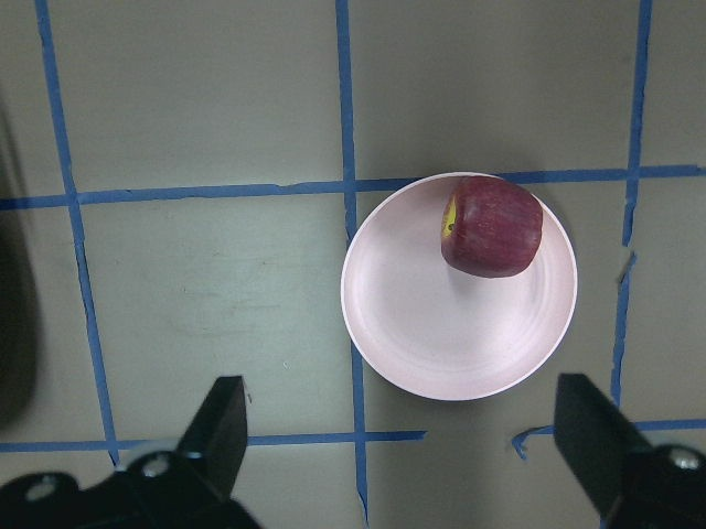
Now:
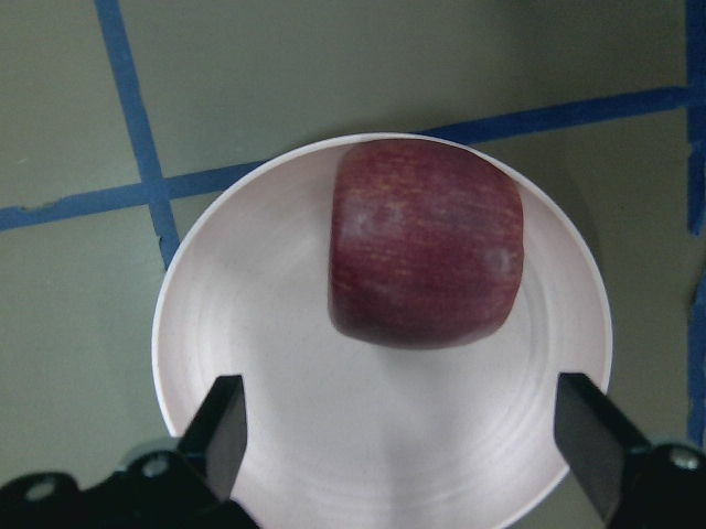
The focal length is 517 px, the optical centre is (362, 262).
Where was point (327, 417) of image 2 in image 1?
[417, 321]
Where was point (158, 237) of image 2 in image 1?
[346, 210]
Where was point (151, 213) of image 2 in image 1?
[345, 197]
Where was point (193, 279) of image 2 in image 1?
[368, 233]
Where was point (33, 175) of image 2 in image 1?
[287, 169]
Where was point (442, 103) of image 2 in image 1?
[504, 160]
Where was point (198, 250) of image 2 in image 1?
[375, 218]
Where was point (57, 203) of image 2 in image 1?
[296, 185]
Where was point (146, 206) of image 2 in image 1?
[342, 193]
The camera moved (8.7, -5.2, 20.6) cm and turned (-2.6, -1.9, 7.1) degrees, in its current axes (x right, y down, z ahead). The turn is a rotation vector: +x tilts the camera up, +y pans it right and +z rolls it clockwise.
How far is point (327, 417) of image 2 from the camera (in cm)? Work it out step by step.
Match in image 1: (417, 321)
Lens distortion: small
With the camera's turn undone = (417, 321) rotated by (2.6, 1.9, -7.1) degrees = (440, 289)
Disparity in y = 289 - 417 = -128 px
Pixels from centre = 289 - 262 = 27 px
Depth = (focal length * move down - pixels from centre * move ahead) / disparity = (517 * (-5.2) - 27 * 20.6) / (-128) = (-2688.4 - 556.2) / (-128) = -3244.6 / (-128) = 25.3 cm
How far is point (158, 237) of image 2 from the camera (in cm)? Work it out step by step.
Match in image 1: (346, 210)
Lens distortion: small
With the camera's turn undone = (346, 210) rotated by (2.6, 1.9, -7.1) degrees = (355, 188)
Disparity in x = 355 - 158 = 197 px
Pixels from centre = 355 - 362 = -7 px
Depth = (focal length * move right - pixels from centre * move ahead) / disparity = (517 * 8.7 - (-7) * 20.6) / 197 = (4497.9 - (-144.2)) / 197 = 4642.1 / 197 = 23.6 cm
